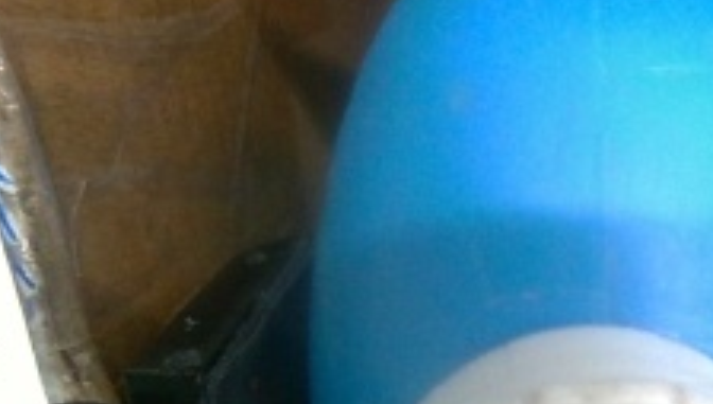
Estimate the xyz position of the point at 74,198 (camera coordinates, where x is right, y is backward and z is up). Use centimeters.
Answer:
(-2.7, -7.4, 0.0)

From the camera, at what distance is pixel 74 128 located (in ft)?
0.24

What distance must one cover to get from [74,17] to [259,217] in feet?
0.14

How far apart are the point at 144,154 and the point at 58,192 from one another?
15mm

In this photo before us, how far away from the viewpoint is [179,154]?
9.3 centimetres

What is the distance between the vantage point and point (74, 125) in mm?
74

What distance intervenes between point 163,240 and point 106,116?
14 mm

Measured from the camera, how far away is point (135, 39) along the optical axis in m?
0.09

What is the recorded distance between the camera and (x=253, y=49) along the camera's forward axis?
114 mm

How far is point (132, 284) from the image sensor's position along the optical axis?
7.3 centimetres

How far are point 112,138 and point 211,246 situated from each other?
1.7 cm

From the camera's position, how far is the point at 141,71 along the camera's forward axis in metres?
0.09

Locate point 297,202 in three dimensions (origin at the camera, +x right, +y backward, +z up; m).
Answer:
(-0.009, -0.119, 0.000)

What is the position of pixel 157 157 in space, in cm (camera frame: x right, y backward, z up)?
(-2.3, -8.8, 0.5)

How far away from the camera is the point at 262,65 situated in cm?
11.8

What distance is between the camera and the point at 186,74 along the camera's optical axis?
9.5 centimetres
